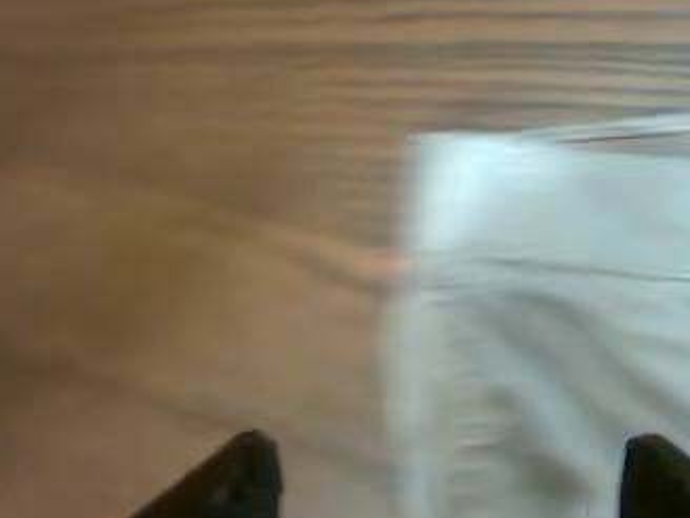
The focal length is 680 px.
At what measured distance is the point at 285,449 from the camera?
10.39 inches

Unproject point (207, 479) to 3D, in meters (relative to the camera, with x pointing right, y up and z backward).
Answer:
(-0.015, -0.024, -0.080)

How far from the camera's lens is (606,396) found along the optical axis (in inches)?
8.79

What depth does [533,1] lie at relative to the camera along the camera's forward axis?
22.7 cm

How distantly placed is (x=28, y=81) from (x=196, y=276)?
0.111 m

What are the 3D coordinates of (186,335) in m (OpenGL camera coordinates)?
(-0.059, -0.029, -0.276)

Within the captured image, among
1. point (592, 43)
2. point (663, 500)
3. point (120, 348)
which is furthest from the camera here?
point (120, 348)

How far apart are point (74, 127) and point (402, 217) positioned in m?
0.142

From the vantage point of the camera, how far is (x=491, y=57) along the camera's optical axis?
0.233 meters

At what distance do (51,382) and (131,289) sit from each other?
52mm

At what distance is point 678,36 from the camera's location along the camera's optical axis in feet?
0.691

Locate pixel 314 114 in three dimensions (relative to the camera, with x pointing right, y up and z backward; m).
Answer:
(-0.010, 0.054, -0.256)

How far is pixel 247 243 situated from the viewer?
0.874 ft

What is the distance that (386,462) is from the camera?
0.251m

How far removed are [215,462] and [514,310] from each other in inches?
6.51

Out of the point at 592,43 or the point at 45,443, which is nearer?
the point at 592,43

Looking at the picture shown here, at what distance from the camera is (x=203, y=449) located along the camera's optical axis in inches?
10.84

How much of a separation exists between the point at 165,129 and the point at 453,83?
11.5 centimetres

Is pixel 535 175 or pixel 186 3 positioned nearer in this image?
pixel 535 175

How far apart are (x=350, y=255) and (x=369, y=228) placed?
1.2 cm

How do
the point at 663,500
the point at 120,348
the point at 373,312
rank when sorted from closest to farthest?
the point at 663,500, the point at 373,312, the point at 120,348

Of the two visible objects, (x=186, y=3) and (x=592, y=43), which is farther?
(x=186, y=3)

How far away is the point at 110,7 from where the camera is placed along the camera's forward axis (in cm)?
28.4
